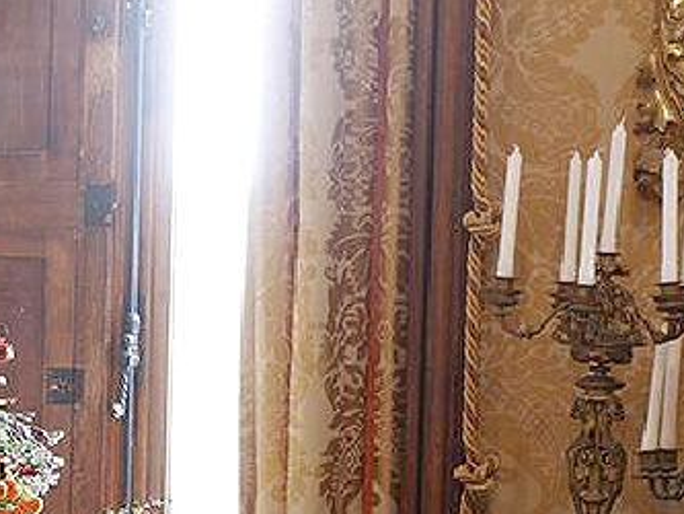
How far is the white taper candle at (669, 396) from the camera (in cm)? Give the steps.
Edges: (670, 344), (668, 452)
Actual span ≈ 19.0 cm
Apparent span = √((670 - 668)² + (452 - 344)²) = 108 px
Focal length ≈ 2920 px
Depth = focal length · actual span / apparent span = 2920 · 19.0 / 108 = 513.7 cm
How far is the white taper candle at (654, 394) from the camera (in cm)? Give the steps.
Edges: (659, 347), (648, 453)
Actual span ≈ 18.8 cm
Apparent span = √((659 - 648)² + (453 - 347)²) = 107 px
Depth = focal length · actual span / apparent span = 2920 · 18.8 / 107 = 513.0 cm
